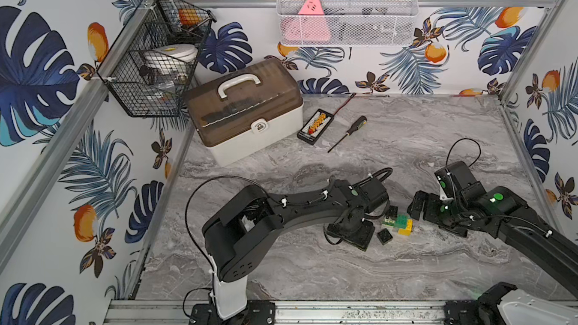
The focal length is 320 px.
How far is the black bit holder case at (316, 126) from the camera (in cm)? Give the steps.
Real size ≈ 13.9 cm
Opposite edges: (303, 140), (328, 111)
Size in the image = √((328 - 303)² + (140 - 111)²) = 38 px
Distance from the camera = focal length × real size / size in the image = 320 × 13.9 / 38 = 117.1 cm
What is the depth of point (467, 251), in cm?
86.5
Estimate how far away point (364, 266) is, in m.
0.844
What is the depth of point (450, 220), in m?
0.680
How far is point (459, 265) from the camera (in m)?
0.846
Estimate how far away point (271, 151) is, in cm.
107.7
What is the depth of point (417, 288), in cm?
81.0
